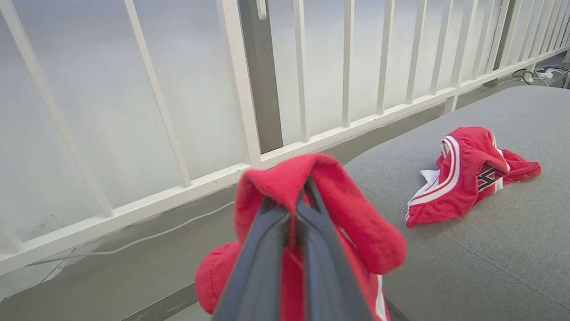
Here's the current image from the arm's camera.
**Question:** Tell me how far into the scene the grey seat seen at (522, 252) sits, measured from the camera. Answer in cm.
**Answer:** 34.8

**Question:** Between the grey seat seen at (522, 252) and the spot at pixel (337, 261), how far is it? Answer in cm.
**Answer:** 44.4

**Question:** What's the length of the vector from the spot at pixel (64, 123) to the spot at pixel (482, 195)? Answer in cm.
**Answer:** 77.9

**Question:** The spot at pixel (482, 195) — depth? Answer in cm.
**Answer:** 40.5

